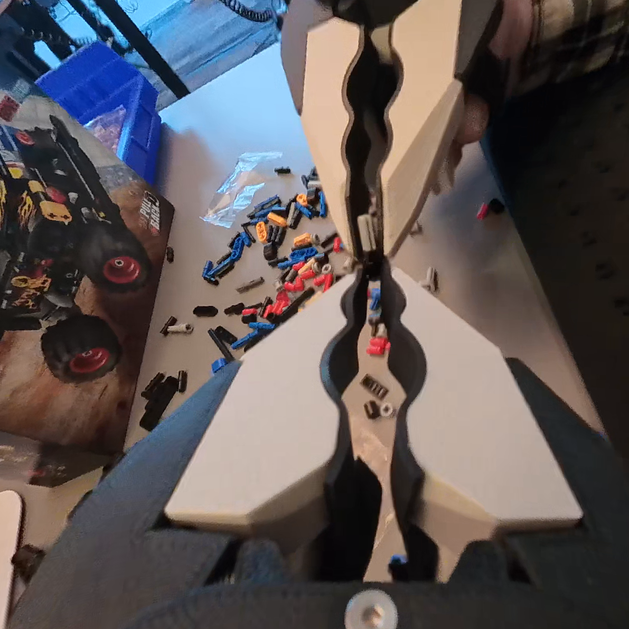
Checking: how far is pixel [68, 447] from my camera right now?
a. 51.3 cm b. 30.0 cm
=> b
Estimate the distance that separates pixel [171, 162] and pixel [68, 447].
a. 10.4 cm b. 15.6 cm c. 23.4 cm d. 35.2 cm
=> d
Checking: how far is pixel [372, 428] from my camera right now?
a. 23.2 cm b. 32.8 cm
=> a
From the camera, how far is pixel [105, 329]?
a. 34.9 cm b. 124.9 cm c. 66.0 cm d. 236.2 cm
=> a
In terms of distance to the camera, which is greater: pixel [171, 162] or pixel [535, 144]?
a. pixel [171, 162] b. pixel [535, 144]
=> a
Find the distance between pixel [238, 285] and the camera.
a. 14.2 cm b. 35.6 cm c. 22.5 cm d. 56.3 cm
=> b
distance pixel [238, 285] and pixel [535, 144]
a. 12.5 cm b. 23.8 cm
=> b
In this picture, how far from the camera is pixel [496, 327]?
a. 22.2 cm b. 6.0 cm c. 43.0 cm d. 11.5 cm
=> a
